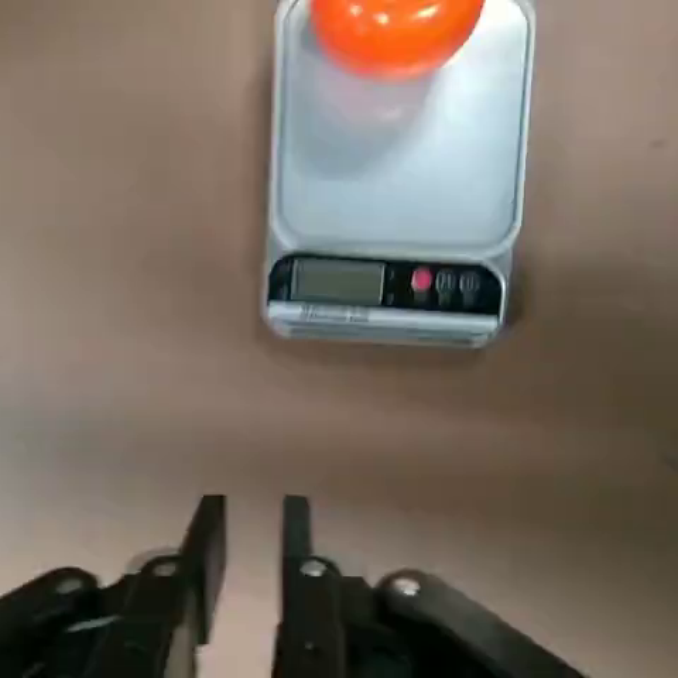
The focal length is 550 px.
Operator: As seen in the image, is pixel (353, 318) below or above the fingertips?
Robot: above
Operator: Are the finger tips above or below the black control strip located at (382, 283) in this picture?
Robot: below
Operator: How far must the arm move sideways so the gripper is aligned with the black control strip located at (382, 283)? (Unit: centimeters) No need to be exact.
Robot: 6 to the right
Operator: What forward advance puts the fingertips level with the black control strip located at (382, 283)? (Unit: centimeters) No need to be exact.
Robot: 19
